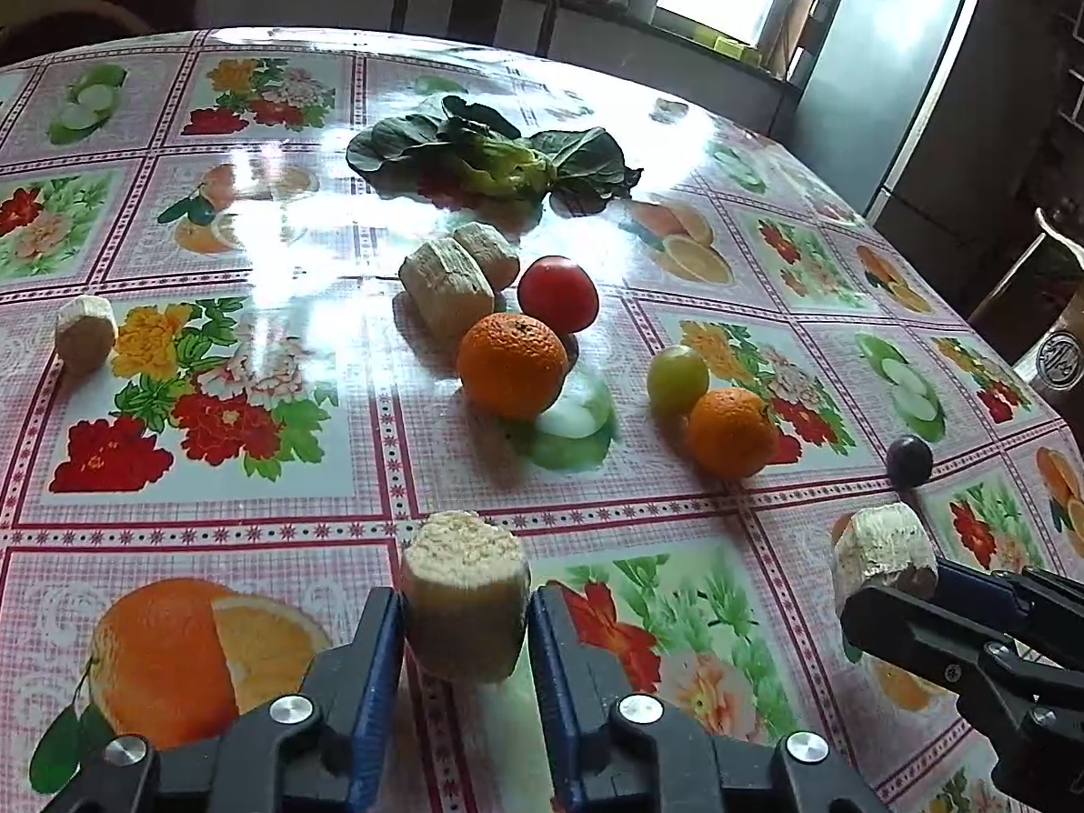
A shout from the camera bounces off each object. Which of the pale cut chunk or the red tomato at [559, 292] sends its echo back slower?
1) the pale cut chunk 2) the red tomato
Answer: 2) the red tomato
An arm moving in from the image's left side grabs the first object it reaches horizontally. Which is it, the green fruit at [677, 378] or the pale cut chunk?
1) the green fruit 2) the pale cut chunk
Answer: 2) the pale cut chunk
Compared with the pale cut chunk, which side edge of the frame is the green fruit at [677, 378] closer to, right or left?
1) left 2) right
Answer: 2) right
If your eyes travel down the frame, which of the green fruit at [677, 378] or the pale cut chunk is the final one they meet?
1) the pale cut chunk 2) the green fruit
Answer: 1) the pale cut chunk
